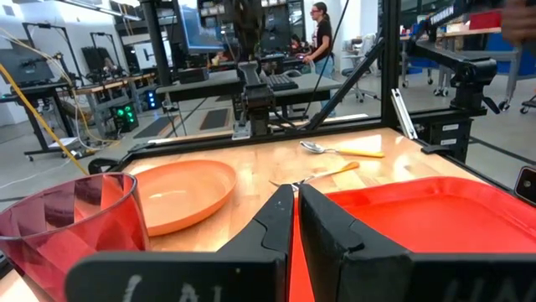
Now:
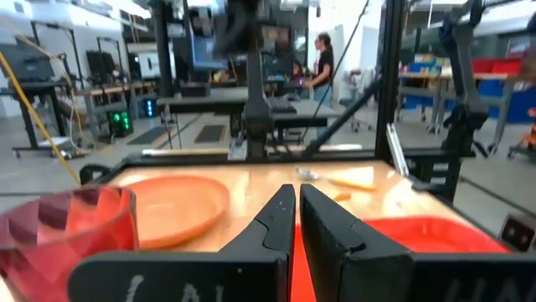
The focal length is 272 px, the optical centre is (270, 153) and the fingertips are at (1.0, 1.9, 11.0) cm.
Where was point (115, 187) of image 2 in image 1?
[116, 172]
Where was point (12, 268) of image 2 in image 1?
[27, 262]
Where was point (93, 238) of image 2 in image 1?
[101, 226]
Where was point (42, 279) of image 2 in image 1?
[56, 271]
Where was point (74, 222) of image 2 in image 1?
[81, 211]
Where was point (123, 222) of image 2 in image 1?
[127, 208]
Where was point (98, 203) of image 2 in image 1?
[102, 191]
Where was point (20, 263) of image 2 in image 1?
[33, 257]
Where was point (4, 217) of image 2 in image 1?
[10, 210]
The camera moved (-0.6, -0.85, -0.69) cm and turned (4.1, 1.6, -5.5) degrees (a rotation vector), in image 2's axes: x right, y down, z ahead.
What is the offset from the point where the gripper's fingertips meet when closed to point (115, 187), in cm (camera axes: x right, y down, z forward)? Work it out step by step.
Same point in image 1: (116, 172)
Lens distortion: small
With the camera's turn undone = (116, 172) rotated by (-4.1, -1.6, 5.5) degrees = (103, 177)
Shift in x = 103 - 115 = -12 px
Pixels from centre = 103 - 270 = -167 px
Depth = (focal length * move right - pixels from centre * move ahead) / shift = (272 * (-0.6) - (-167) * (-0.69)) / (-12) = (-163.2 - 115.23) / (-12) = -278.43 / (-12) = 23.2 cm
Right of the camera = (x - centre x) * depth / focal length = (115 - 270) * 23.2 / 272 = -13.2 cm
Down from the camera = (y - centre y) * depth / focal length = (187 - 153) * 23.2 / 272 = 2.9 cm
From the fingertips = (right, down, depth) - fingertips = (-13.2, 2.9, 23.2) - (1.0, 1.9, 11.0) = (-14.2, 1.0, 12.2) cm
Between the fingers? no
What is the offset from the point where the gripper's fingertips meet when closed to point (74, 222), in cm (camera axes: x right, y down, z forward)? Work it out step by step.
Same point in image 1: (81, 211)
Lens distortion: small
With the camera's turn undone = (81, 211) rotated by (-4.1, -1.6, 5.5) degrees = (61, 213)
Shift in x = 61 - 74 = -13 px
Pixels from centre = 61 - 270 = -209 px
Depth = (focal length * move right - pixels from centre * move ahead) / shift = (272 * (-0.6) - (-209) * (-0.69)) / (-13) = (-163.2 - 144.21) / (-13) = -307.41 / (-13) = 23.6 cm
Right of the camera: about -17.2 cm
Down from the camera: about 6.1 cm
From the fingertips = (right, down, depth) - fingertips = (-17.2, 6.1, 23.6) - (1.0, 1.9, 11.0) = (-18.2, 4.2, 12.6) cm
Between the fingers? no
